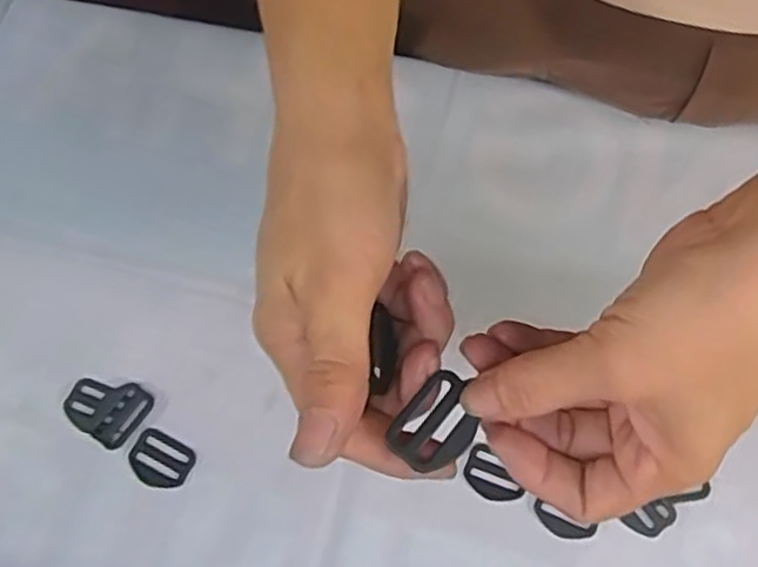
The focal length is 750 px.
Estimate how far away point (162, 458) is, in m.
0.38
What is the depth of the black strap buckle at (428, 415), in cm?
24.6
